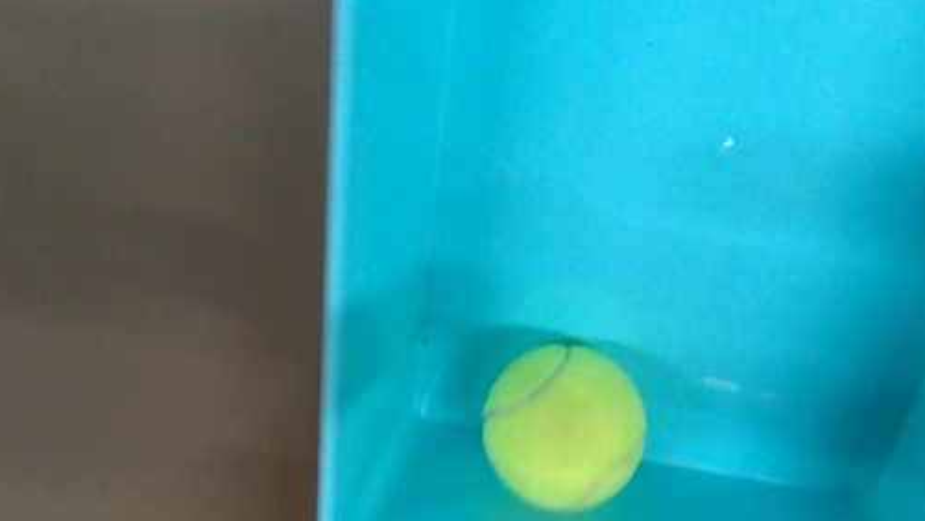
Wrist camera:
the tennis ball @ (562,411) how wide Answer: Somewhere near 6.3 cm.
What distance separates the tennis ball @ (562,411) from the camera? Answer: The depth is 27.1 cm.
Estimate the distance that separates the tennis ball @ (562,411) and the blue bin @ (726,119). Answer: Close to 12.6 cm.
